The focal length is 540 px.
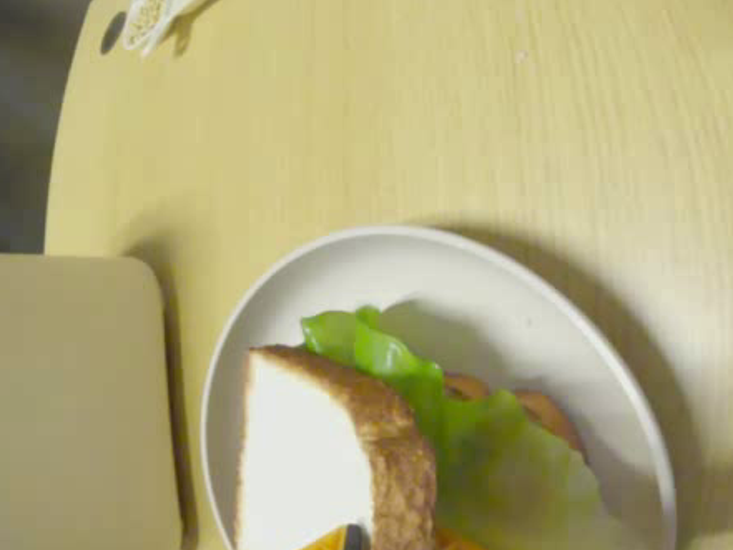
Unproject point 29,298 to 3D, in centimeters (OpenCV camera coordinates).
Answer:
(-18.8, 1.0, 26.2)

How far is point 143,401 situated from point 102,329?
0.057m

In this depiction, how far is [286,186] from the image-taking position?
10.62 inches

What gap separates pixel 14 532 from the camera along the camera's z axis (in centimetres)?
22.2

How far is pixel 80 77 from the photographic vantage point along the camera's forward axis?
0.544 metres

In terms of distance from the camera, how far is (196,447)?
317 mm

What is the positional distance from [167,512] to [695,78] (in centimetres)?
38.0

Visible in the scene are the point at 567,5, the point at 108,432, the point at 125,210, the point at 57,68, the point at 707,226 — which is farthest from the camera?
the point at 57,68

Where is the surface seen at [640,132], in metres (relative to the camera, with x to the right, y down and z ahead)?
(0.089, -0.056, 0.159)

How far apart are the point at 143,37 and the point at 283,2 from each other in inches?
6.45

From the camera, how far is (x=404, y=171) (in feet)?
0.726

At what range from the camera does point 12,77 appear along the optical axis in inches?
24.45

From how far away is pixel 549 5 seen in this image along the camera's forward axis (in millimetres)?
182

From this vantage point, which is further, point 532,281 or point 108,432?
point 108,432

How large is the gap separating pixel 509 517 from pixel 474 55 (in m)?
0.193

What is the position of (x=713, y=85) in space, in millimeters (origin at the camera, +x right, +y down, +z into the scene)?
(111, -75, 142)

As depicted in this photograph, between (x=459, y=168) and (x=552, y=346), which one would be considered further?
(x=459, y=168)

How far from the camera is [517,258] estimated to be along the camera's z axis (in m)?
0.185

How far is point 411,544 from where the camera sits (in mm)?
102

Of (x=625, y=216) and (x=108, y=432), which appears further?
(x=108, y=432)

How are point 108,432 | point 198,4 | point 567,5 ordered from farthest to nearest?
point 198,4
point 108,432
point 567,5

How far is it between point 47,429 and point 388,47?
28.7 cm

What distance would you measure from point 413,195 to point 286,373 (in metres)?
0.102
